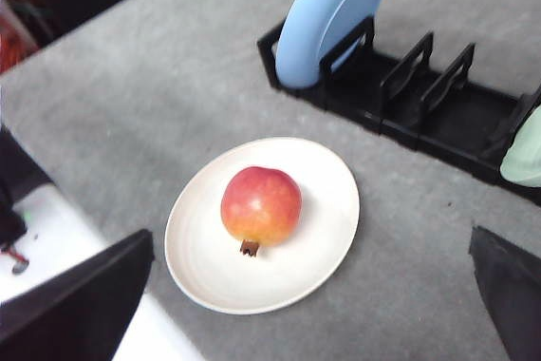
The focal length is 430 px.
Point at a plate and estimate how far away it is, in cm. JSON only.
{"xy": [323, 245], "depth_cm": 42.3}
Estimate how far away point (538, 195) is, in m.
0.408
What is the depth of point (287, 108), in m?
0.577
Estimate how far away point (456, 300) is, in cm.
37.0
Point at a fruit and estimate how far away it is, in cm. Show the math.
Location: (261, 206)
Edge pixels: (227, 231), (296, 182)
Apparent size = √((296 - 227)² + (231 - 182)²) = 85 px
Physical size ≈ 8.0 cm
Distance = focal length · physical size / apparent size = 430 · 8.0 / 85 = 40.5 cm
